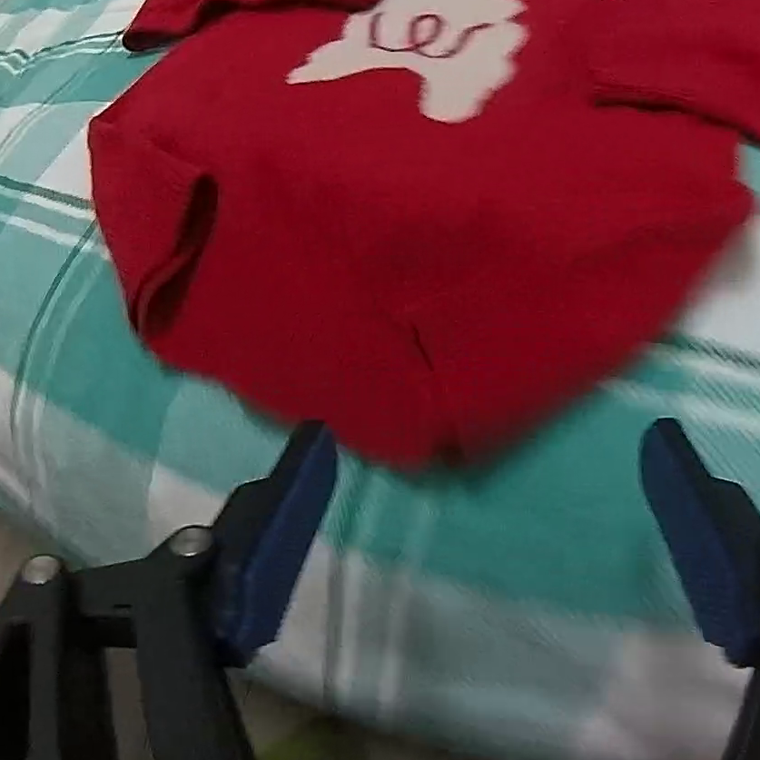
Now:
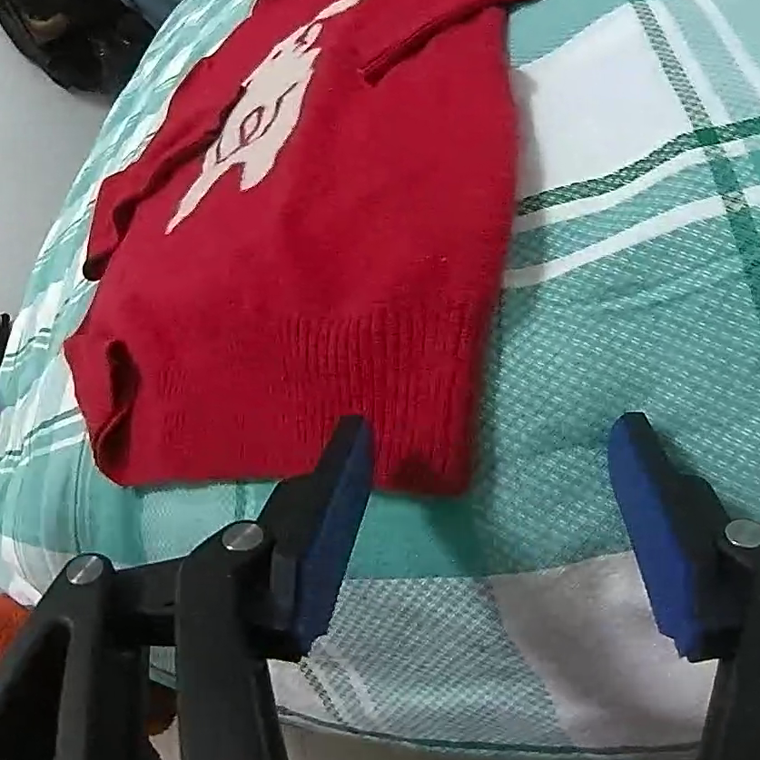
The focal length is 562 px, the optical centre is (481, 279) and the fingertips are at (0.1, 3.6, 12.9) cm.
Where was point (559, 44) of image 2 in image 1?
out of view
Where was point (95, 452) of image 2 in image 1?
[132, 293]
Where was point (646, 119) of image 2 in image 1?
out of view
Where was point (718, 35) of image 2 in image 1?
out of view
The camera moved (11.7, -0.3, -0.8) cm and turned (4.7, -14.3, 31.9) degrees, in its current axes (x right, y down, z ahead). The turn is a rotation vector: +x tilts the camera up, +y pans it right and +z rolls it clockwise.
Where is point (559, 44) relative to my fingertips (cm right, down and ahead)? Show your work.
Match in image 1: out of view, so can't triangulate
Estimated depth: about 18.4 cm
Right of the camera: about 2.8 cm
Down from the camera: about -8.3 cm
From the fingertips = (right, down, depth) - fingertips = (2.8, -8.3, 18.4) - (0.1, 3.6, 12.9) = (2.7, -11.9, 5.5) cm
Would closing now pinch that exact spot? no
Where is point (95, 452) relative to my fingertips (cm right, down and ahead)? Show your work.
Match in image 1: (132, 293)
Lens distortion: too large to triangulate
Estimated depth: about 21.1 cm
Right of the camera: about -18.3 cm
Down from the camera: about 8.2 cm
From the fingertips = (right, down, depth) - fingertips = (-18.3, 8.2, 21.1) - (0.1, 3.6, 12.9) = (-18.4, 4.6, 8.2) cm
Would closing now pinch that exact spot? no
